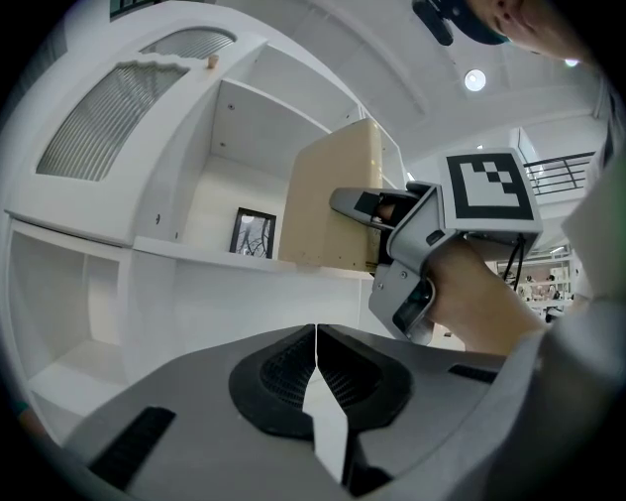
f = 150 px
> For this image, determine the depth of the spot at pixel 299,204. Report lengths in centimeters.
around 23.4 cm
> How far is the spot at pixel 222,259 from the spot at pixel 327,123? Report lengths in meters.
around 0.680 m
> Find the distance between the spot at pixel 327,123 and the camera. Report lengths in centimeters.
around 52.2 cm
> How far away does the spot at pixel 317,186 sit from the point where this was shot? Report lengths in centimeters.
around 21.0 cm
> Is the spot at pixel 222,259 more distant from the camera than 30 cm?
no
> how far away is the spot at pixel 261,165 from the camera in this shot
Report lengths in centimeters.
around 41.5 cm
